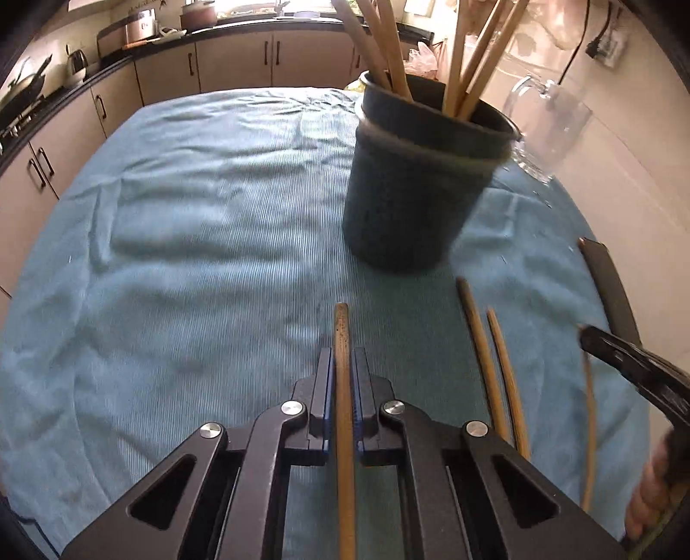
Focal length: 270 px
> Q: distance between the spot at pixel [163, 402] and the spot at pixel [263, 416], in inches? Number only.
3.0
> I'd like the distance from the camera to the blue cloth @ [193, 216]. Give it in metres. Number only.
0.162
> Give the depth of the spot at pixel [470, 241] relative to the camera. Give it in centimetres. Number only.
18.9
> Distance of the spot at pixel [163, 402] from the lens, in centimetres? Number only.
10.2
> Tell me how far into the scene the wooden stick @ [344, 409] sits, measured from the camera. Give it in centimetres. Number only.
11.2
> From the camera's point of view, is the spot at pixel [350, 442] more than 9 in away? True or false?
false
